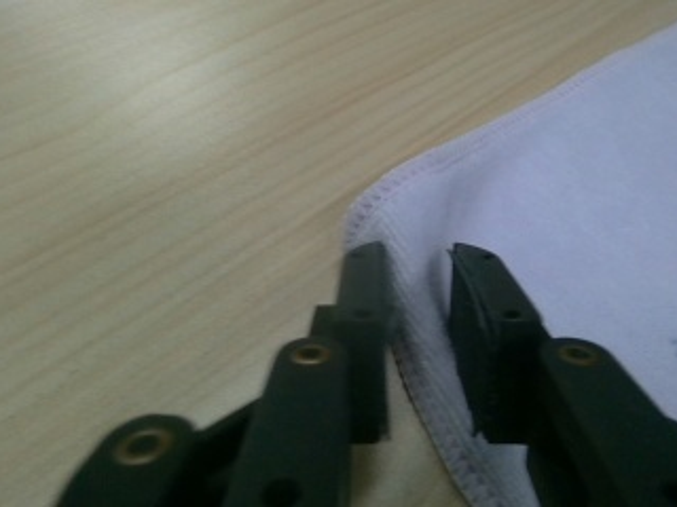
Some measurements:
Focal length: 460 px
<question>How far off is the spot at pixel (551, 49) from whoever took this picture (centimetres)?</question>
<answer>18.0 centimetres</answer>
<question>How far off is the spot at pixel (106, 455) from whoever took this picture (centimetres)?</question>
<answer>5.8 centimetres</answer>
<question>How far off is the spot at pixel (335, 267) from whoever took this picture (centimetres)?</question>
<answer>12.1 centimetres</answer>
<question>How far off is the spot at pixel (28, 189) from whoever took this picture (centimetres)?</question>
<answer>13.2 centimetres</answer>
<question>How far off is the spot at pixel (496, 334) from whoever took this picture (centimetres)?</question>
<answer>7.3 centimetres</answer>
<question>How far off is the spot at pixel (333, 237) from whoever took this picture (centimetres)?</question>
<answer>12.7 centimetres</answer>
